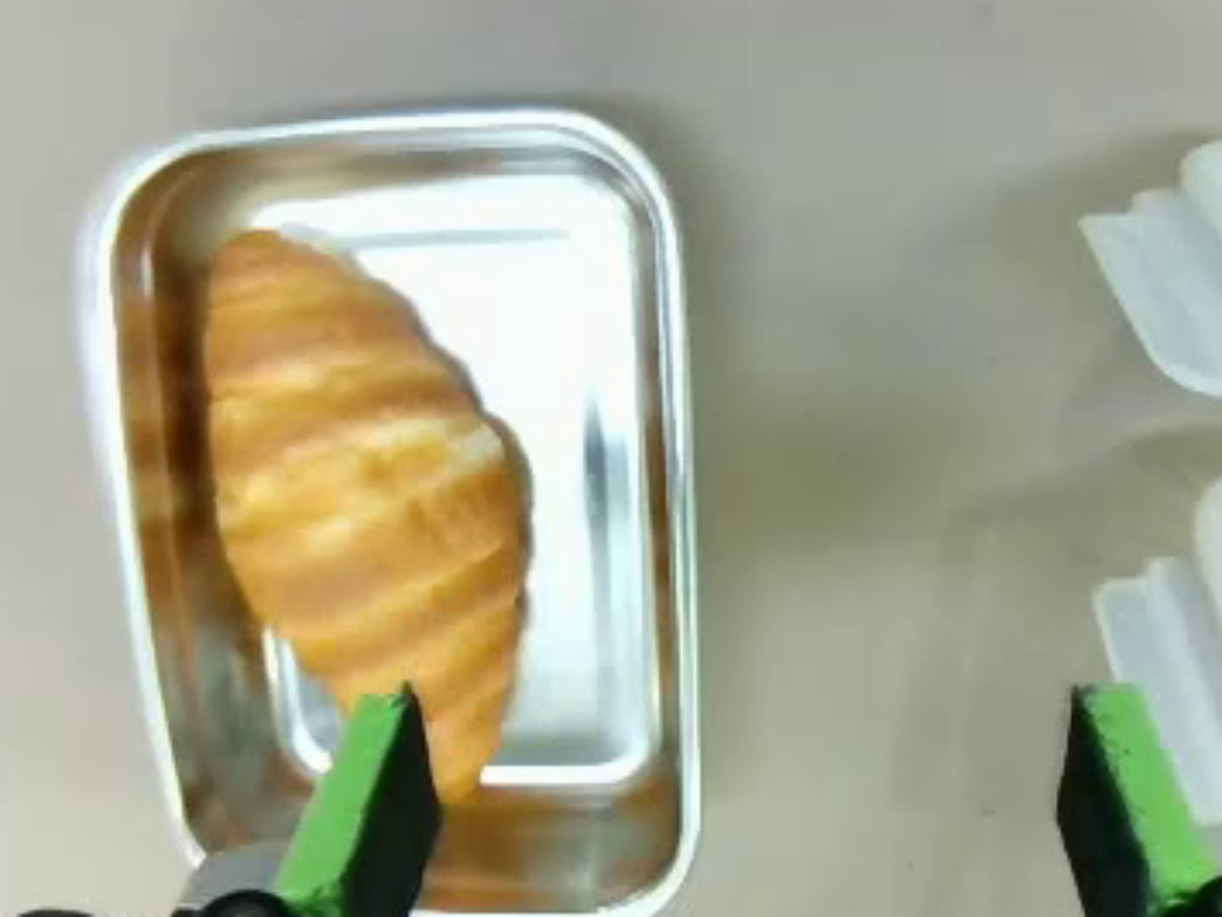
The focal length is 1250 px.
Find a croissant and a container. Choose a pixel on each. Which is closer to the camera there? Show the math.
Croissant: at (372, 489), depth: about 26.8 cm
Container: at (516, 221), depth: about 29.7 cm
Compare the depths: 26.8 < 29.7
Closer to the camera: croissant
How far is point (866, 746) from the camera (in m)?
0.314
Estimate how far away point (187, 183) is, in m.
0.263
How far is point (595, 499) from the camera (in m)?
0.308
